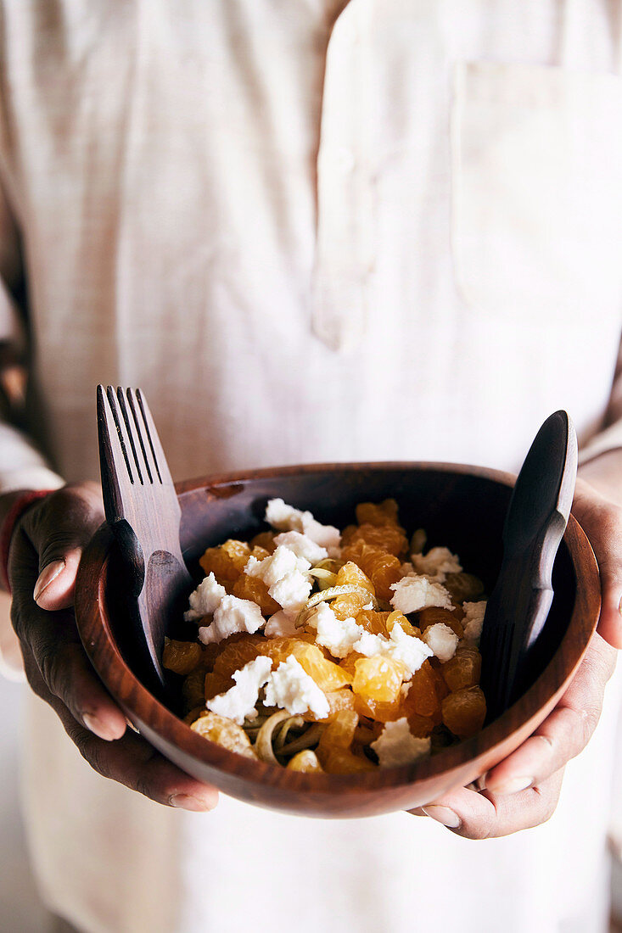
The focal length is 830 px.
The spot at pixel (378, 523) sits 0.421m from the camera.
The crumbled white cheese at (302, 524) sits 0.414m from the camera.
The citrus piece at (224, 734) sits 0.303m from the camera.
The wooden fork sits 0.347m from the camera.
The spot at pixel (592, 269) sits 0.509m from the camera.
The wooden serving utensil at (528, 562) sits 0.331m from the camera.
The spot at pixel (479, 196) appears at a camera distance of 0.490m.
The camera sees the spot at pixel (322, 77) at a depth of 0.484m.
